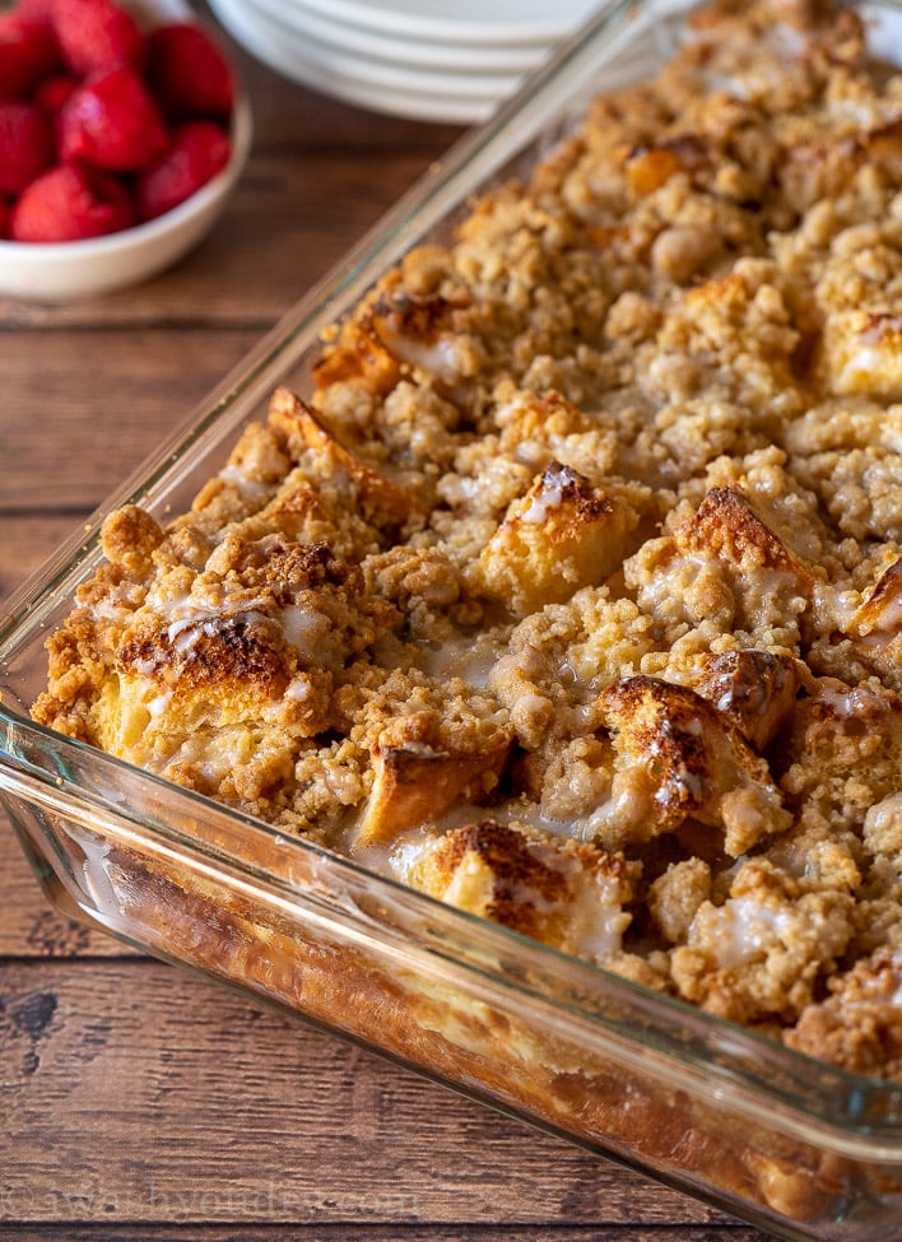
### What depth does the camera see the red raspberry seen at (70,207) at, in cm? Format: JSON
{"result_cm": 45.9}

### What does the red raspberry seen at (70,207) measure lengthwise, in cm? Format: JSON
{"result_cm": 2.2}

